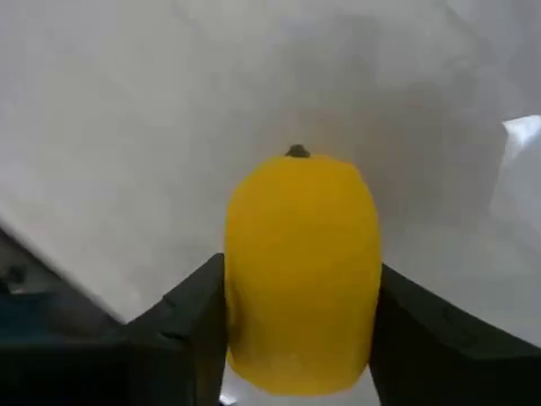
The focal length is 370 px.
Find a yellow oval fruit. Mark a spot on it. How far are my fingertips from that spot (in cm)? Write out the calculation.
Where the fingertips would meet: pixel (299, 267), depth ≈ 10.9 cm
Yellow oval fruit: pixel (302, 271), depth ≈ 8.0 cm
Forward = object depth - fingertip depth = 8.0 - 10.9 = -2.9 cm
Right of the fingertips ≈ -0.2 cm
Down from the fingertips ≈ -0.4 cm
Distance = √(forward² + right² + down²) = √((-2.9)² + (-0.2)² + (-0.4)²) = 2.9 cm
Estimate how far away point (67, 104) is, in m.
0.14
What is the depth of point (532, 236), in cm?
12.8
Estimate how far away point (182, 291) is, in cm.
7.7
